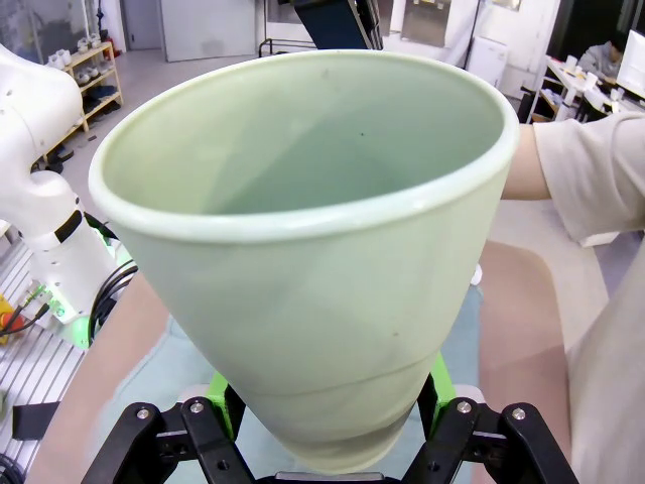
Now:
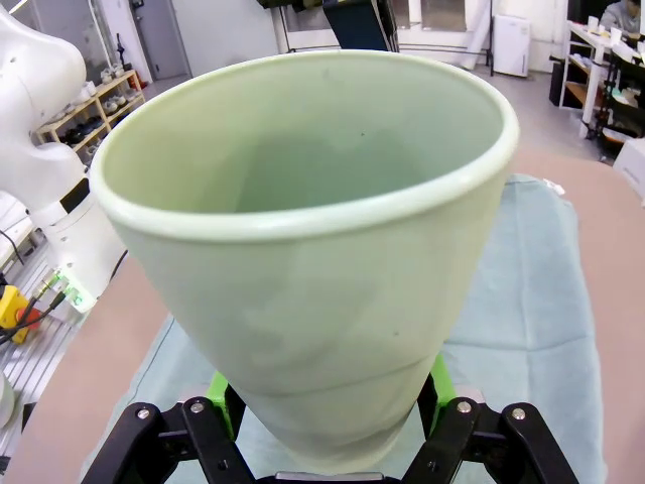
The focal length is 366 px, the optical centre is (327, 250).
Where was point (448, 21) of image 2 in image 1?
[428, 34]
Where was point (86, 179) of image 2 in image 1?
[78, 209]
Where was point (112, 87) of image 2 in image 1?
[87, 58]
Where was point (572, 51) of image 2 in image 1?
[545, 86]
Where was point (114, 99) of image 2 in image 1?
[87, 70]
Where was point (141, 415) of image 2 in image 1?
on the gripper
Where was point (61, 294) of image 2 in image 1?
[46, 306]
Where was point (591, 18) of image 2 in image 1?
[570, 57]
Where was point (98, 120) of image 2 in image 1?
hidden
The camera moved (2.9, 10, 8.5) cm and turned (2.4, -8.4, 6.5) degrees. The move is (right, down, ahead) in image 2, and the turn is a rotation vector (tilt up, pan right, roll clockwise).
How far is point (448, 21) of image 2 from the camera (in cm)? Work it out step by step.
In image 1: (428, 34)
Lens distortion: too large to triangulate
Depth by eye ≈ 288.8 cm
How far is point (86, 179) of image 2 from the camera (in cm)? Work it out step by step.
In image 1: (78, 209)
Lens distortion: too large to triangulate
Depth by eye ≈ 43.4 cm
